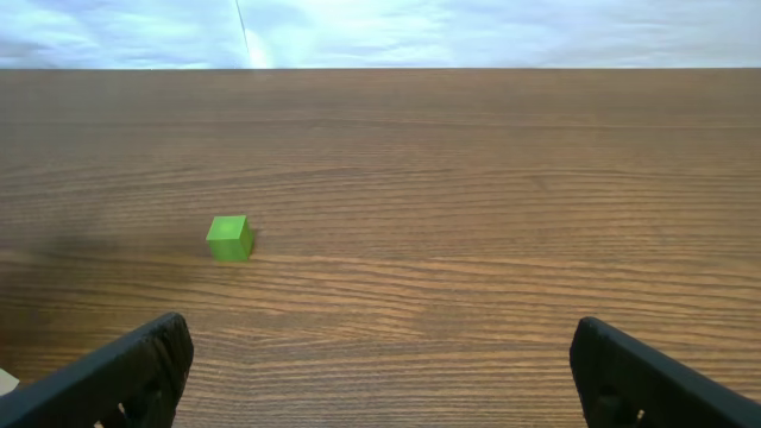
**3 in: is the green cube wider than that? Write 1 for yes and 0 for no.**
0

